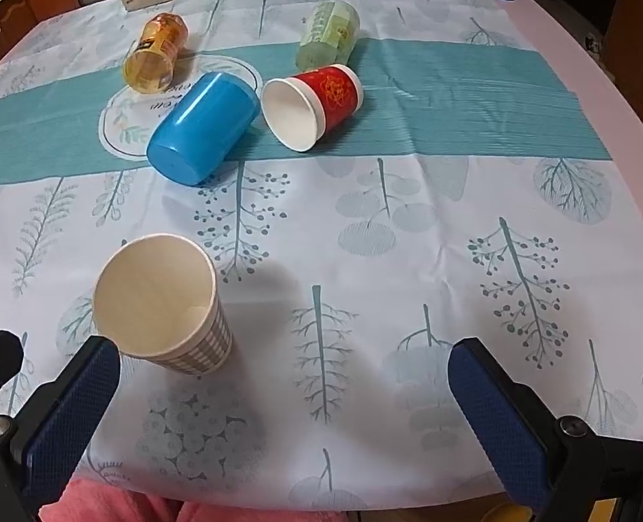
<question>which one is more distant the spot at pixel 494,390 or the spot at pixel 244,277</question>
<answer>the spot at pixel 244,277</answer>
<question>Could you tell me how far apart the spot at pixel 24,232 and the spot at pixel 537,309 really are? Roughly is fine. Say it as you would aloud.</question>
<answer>forty-nine centimetres</answer>
<question>Could you check which is nearer to the camera, the spot at pixel 217,20 or the spot at pixel 497,428?</question>
<answer>the spot at pixel 497,428</answer>
<question>What's the distance from my viewpoint to the spot at pixel 285,11? Roughly is fine. Say it as you would aloud.</question>
<answer>fifty-five centimetres</answer>
<question>Would the spot at pixel 537,309 be farther from the viewpoint than the spot at pixel 24,232? Write 1 for yes and 0 for no.</question>
<answer>0</answer>
<question>Can you measure the spot at pixel 244,277 to the spot at pixel 497,428? Roughly is fine. Say it as you would aloud.</question>
<answer>twenty-four centimetres</answer>
<question>Give an estimate of the distance between the spot at pixel 494,390 and the spot at pixel 285,11. Roughly is fine. Say it as you would aloud.</question>
<answer>sixty-four centimetres</answer>
